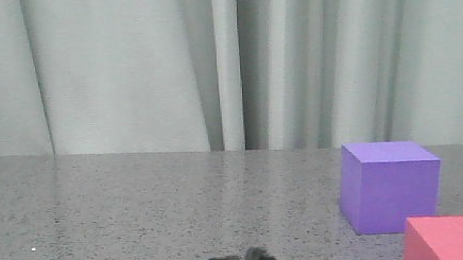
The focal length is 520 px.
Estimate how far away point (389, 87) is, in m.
0.689
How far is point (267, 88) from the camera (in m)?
0.666
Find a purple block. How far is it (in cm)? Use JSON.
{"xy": [390, 178], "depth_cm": 39.6}
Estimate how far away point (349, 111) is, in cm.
66.3
